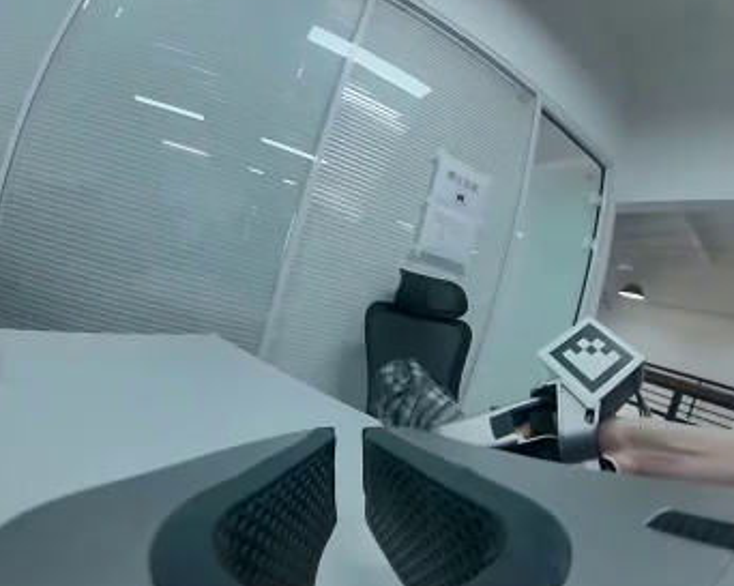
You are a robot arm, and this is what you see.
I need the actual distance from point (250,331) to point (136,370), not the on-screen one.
0.56m
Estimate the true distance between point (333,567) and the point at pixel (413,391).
0.22m
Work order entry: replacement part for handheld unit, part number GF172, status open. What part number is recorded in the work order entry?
GF172
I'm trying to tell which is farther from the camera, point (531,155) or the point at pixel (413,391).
point (531,155)
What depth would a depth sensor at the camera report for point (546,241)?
1.77m
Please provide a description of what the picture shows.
A gripper with two dark textured fingers is seen in the foreground near a pale tabletop, with a hand-held device bearing a black-and-white marker, a chair and glass partitions with blinds beyond it.
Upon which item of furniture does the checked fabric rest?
The checked fabric rests on the black chair.
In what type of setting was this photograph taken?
An indoor office space
